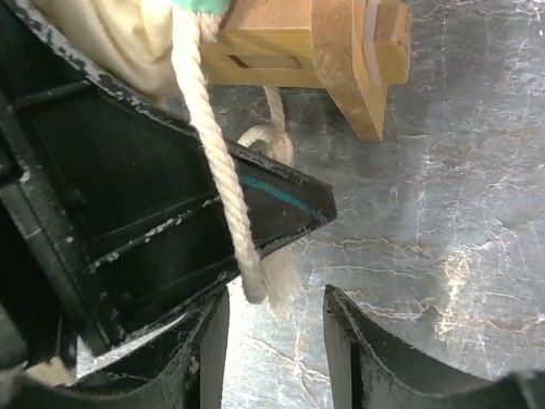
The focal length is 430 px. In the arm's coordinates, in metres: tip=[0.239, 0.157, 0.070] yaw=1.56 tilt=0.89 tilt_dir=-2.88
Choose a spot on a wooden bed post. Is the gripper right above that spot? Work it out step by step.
Wooden bed post: at (354, 59)
Where the gripper would land: (313, 277)
Offset right in the image ≈ 0.033 m
Offset up in the image ≈ 0.063 m
Image right, in the arm's axes = (cos(yaw), sin(yaw)) = (cos(1.56), sin(1.56)) = (0.011, 1.000)
Image up, in the arm's axes = (-sin(yaw), cos(yaw)) = (-1.000, 0.011)
Move = offset right × image right + offset up × image up = 0.033 × (0.011, 1.000) + 0.063 × (-1.000, 0.011) = (-0.063, 0.034) m
Goal = tip + move = (0.239, 0.157) + (-0.063, 0.034) = (0.176, 0.191) m
Length of the move = √((-0.063)² + 0.034²) = 0.072 m
Lined up (within 0.02 m)? 0.072 ≥ 0.02, so no
